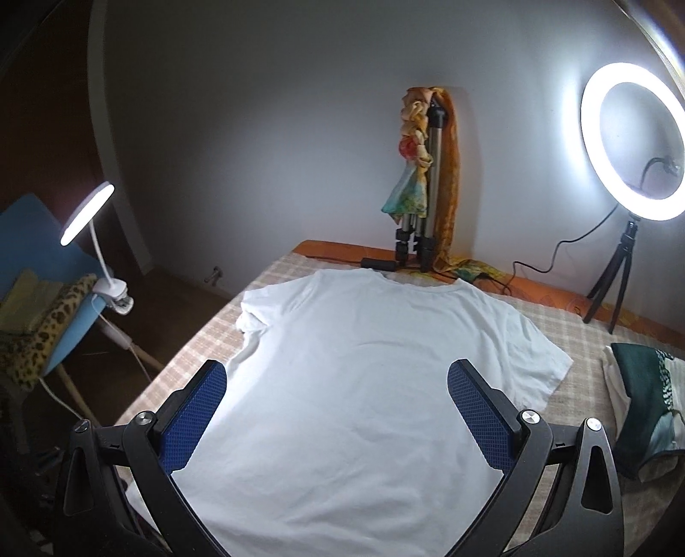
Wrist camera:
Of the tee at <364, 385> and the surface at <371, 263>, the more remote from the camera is the surface at <371, 263>.
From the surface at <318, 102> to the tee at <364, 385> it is 50 centimeters.
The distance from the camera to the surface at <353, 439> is 25 centimeters.
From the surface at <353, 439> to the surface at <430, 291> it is 28 centimeters.
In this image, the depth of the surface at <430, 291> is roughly 43 centimeters.
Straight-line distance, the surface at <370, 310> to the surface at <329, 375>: 13 centimeters.
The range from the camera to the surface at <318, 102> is 43 centimeters.
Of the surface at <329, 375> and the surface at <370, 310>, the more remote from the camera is the surface at <370, 310>.
